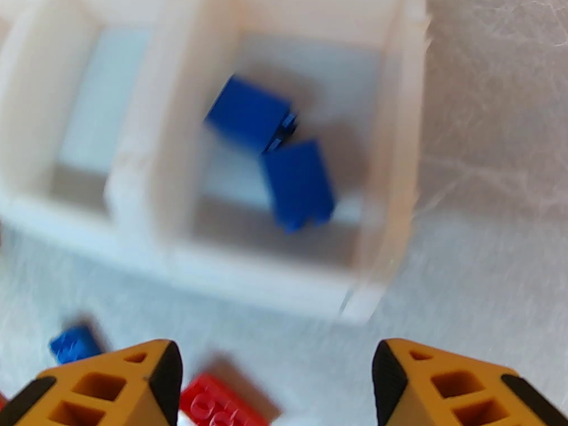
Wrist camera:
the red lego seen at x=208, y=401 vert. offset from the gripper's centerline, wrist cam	126 mm down.
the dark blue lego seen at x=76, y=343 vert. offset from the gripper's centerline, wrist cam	117 mm down.
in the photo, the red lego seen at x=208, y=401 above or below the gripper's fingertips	Below.
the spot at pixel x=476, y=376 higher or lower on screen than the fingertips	Lower.
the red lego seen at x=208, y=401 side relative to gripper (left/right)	Left.
